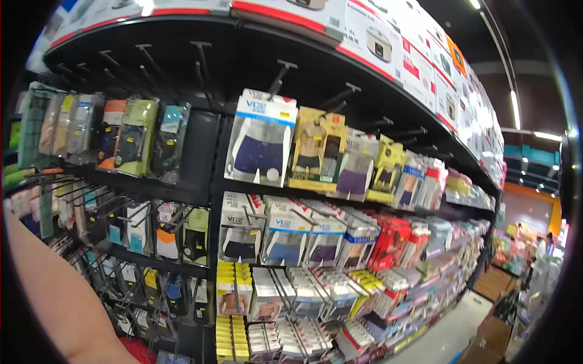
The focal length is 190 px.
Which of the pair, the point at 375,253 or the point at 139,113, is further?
the point at 375,253

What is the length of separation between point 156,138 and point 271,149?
0.41m

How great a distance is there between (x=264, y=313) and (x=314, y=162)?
59.0 centimetres

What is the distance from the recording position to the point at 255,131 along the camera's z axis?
0.38 meters

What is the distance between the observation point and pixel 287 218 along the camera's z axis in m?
0.54

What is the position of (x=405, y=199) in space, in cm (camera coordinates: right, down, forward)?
(42.1, 7.6, 58.1)

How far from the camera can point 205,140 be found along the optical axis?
1.937 ft

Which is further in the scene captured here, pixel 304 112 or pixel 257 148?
pixel 304 112

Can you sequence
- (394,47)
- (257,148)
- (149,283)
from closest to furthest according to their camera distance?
(257,148)
(394,47)
(149,283)

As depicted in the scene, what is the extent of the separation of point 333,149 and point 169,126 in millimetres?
501

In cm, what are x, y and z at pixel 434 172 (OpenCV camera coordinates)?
(55.8, -2.1, 56.0)

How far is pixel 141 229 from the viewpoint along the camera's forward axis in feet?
1.61

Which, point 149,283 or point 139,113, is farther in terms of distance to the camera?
point 149,283

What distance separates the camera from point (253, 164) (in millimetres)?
391

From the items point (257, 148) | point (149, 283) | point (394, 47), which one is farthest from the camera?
point (149, 283)

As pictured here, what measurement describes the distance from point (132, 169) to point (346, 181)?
0.66m

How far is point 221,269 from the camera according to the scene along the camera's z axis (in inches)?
24.39

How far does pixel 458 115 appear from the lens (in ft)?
1.96

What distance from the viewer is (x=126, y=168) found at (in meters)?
0.41

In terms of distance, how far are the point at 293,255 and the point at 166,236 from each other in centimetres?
46.1

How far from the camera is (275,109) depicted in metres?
0.39

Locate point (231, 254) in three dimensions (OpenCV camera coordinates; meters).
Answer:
(-0.181, 0.241, 0.541)

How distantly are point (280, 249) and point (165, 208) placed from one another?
0.42 meters
